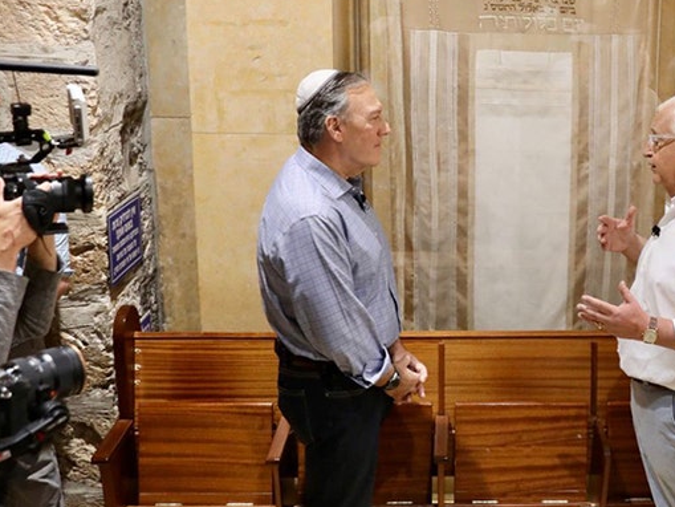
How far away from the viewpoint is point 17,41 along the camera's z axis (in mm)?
3606

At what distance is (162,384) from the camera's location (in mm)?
3689

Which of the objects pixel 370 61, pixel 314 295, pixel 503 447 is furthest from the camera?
pixel 370 61

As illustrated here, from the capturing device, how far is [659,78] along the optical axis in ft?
12.9

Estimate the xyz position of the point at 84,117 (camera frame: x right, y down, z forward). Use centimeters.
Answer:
(-82, -45, 358)

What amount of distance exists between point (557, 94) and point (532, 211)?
0.47m

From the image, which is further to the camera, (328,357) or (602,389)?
(602,389)

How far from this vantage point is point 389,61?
3993mm

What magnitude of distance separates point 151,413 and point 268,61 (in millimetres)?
1268

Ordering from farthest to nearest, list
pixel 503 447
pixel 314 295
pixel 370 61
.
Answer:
1. pixel 370 61
2. pixel 503 447
3. pixel 314 295

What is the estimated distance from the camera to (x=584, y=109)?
3.91 metres

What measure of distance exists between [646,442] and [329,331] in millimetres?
1019

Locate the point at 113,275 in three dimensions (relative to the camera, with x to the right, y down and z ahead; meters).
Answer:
(-0.77, 0.07, 3.84)

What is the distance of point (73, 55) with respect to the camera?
359 centimetres

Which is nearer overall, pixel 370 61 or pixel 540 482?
pixel 540 482

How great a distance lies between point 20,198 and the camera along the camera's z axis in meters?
2.72

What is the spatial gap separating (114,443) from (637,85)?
226cm

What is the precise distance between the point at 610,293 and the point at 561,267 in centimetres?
23

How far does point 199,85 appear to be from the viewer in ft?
12.5

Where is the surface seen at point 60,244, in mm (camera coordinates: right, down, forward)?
(-899, -34, 3633)

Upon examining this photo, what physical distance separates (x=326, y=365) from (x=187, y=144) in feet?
5.06

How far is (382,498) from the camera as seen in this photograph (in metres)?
3.53
